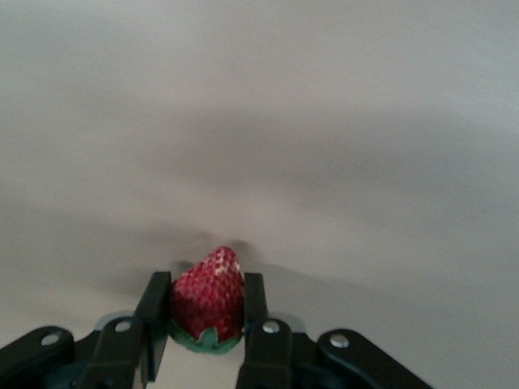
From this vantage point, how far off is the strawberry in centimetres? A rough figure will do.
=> 14 cm
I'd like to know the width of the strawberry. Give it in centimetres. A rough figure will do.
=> 3 cm
